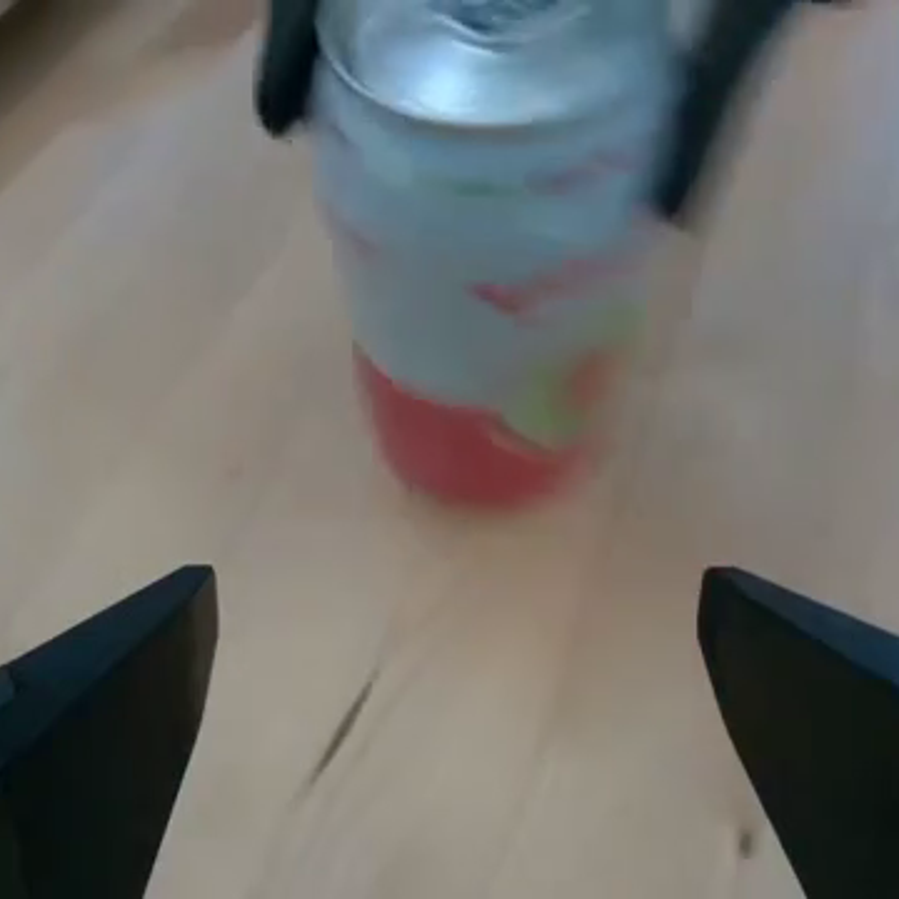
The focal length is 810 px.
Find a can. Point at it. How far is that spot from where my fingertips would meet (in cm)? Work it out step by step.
Where the fingertips would meet: at (454, 599), depth ≈ 11.0 cm
Can: at (485, 98), depth ≈ 12.1 cm
Forward = object depth − fingertip depth = 12.1 − 11.0 = 1.1 cm
Right of the fingertips ≈ 0.6 cm
Down from the fingertips ≈ -7.3 cm
Distance = √(forward² + right² + down²) = √(1.1² + 0.6² + (-7.3)²) = 7.4 cm
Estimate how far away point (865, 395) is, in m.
0.219
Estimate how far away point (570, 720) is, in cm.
18.2
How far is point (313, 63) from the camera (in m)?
0.134
